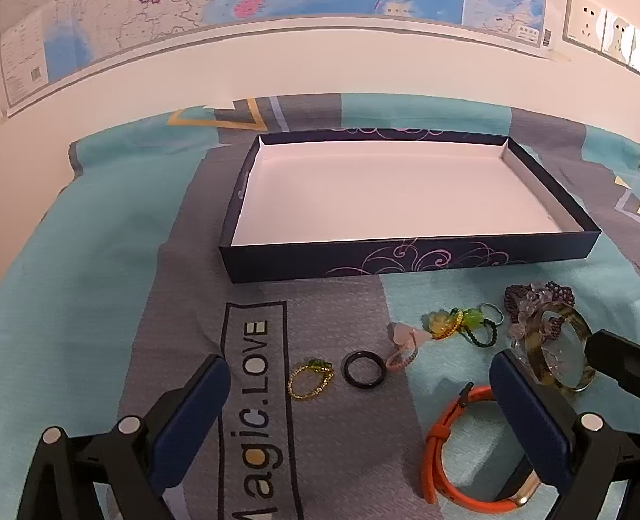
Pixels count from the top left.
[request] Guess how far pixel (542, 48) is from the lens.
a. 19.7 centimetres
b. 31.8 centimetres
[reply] b
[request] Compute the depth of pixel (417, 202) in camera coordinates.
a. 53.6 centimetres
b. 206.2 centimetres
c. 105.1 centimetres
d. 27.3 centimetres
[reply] d
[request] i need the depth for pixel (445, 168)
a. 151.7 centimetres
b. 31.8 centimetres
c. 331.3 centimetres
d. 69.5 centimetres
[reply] b
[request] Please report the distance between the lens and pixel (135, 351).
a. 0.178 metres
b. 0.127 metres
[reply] a
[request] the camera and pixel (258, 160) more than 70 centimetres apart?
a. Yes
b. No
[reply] b
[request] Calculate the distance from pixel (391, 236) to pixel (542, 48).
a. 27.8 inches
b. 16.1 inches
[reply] b
